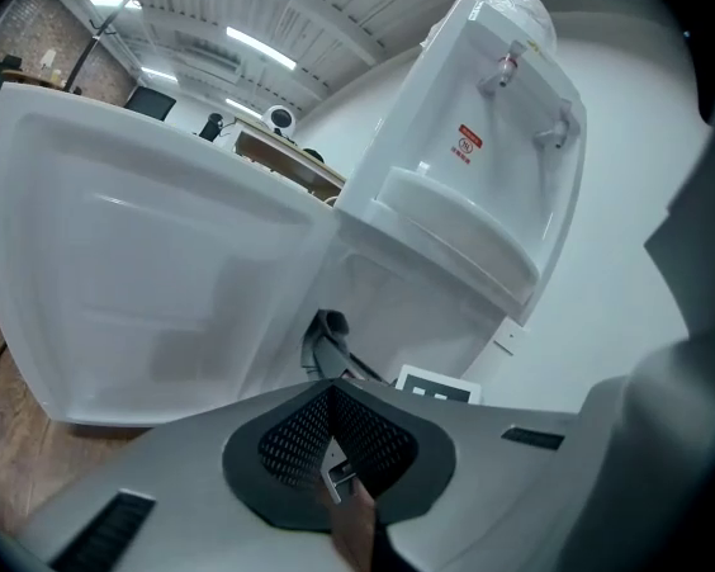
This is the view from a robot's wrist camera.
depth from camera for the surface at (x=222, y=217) Approximately 13.5 cm
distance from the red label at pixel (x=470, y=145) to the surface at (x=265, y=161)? Approximately 151.9 cm
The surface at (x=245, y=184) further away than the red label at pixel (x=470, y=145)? No
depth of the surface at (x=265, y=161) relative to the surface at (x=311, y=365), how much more Approximately 96.1 cm
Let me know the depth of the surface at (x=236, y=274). Approximately 16.5 cm
